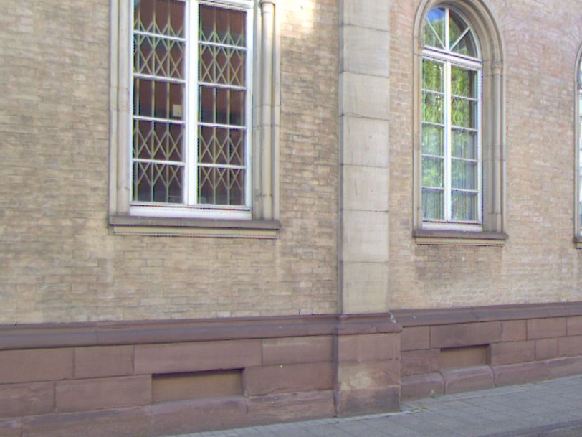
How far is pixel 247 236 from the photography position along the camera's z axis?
6601 mm

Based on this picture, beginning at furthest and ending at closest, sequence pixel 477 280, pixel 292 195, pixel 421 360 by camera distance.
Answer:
pixel 477 280 > pixel 421 360 > pixel 292 195

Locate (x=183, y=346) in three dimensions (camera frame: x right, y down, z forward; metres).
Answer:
(-0.94, 1.08, 6.23)

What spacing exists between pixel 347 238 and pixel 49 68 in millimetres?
2997

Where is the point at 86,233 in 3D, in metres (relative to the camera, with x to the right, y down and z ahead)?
(-1.69, 0.13, 6.03)

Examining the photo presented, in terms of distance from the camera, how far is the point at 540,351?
884cm

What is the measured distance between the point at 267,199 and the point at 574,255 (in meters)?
5.06

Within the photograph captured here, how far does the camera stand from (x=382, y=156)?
7.19 meters

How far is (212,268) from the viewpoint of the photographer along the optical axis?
6437 mm

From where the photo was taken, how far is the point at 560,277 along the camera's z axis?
30.4ft

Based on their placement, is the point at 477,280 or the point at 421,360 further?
the point at 477,280

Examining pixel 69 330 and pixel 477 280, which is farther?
pixel 477 280

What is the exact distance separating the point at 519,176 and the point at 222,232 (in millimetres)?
4323

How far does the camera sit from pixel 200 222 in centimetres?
638

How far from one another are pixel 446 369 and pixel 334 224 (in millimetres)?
2301

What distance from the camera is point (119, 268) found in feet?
20.1

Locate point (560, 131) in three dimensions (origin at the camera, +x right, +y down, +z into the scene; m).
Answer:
(3.64, -1.12, 9.34)

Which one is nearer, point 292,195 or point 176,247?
point 176,247

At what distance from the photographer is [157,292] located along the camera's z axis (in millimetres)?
6207

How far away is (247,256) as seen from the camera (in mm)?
6572

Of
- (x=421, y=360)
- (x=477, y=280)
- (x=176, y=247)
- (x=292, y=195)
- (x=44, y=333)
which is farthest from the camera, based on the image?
(x=477, y=280)

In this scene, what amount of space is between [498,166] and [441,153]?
0.79m

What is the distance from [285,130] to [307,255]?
1.17m
